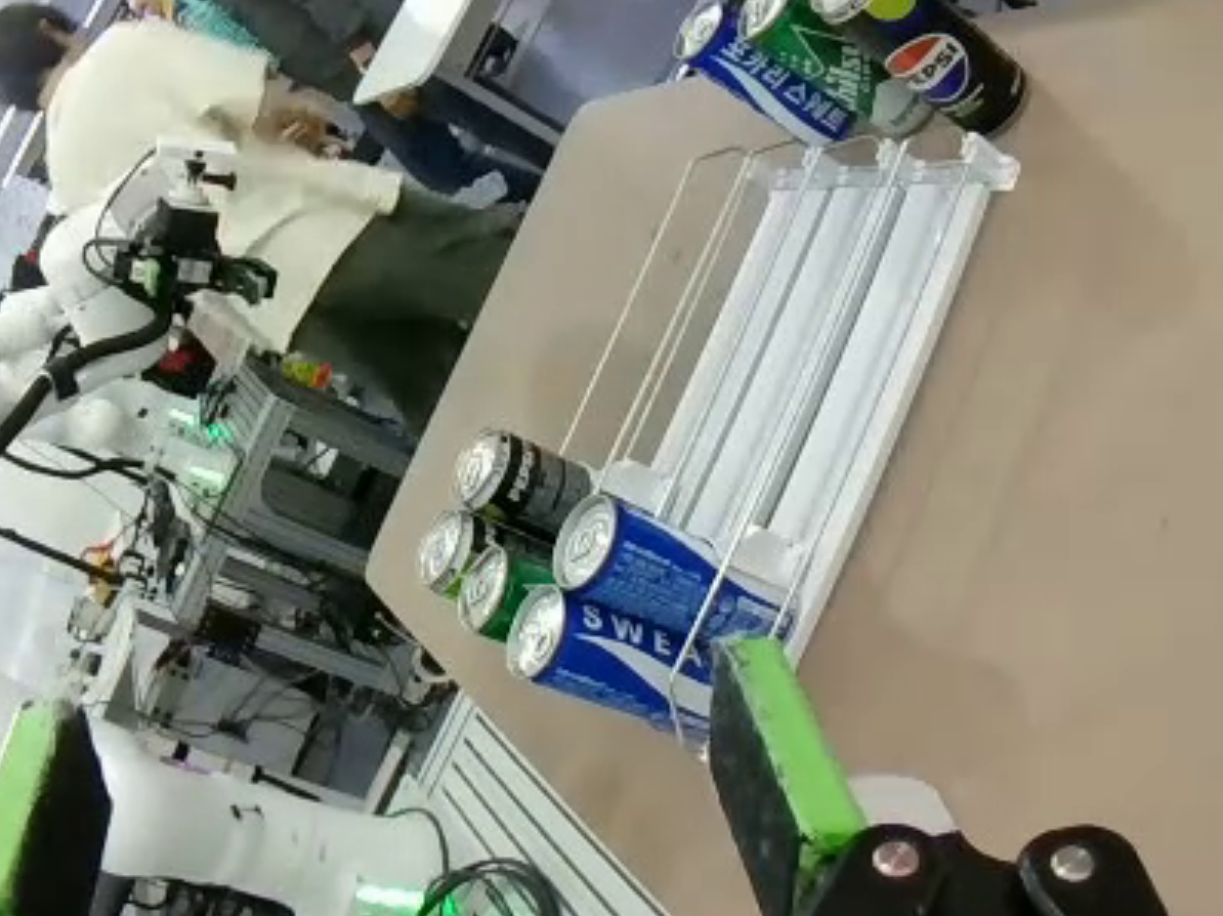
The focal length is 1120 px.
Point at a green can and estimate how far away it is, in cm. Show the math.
Location: (502, 576)
Opposite edges: (468, 628), (527, 553)
Apparent size = sqrt((527 - 468)^2 + (628 - 553)^2) = 95 px
Real size ≈ 5.5 cm
Distance from the camera = focal length * real size / apparent size = 1120 * 5.5 / 95 = 64.8 cm
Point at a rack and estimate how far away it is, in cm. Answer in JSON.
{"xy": [763, 416], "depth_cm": 70.2}
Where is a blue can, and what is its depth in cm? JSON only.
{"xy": [591, 653], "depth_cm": 55.4}
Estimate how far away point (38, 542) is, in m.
3.439
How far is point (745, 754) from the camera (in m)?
0.125
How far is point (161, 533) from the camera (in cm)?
292.6
